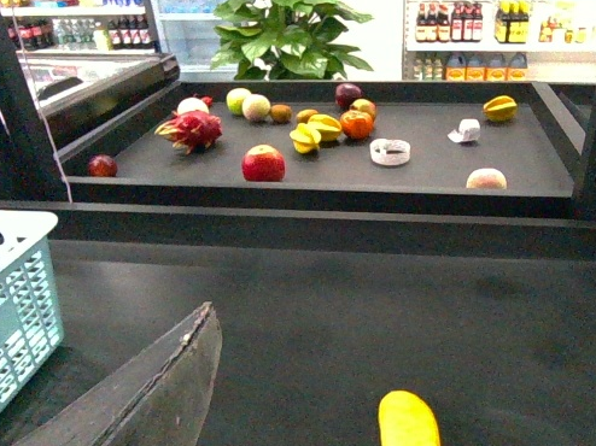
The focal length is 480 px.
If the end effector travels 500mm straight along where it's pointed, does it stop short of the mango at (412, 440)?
No
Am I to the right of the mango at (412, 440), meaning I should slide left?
No
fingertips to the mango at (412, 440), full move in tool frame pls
Right: 37mm, down: 381mm, forward: 227mm
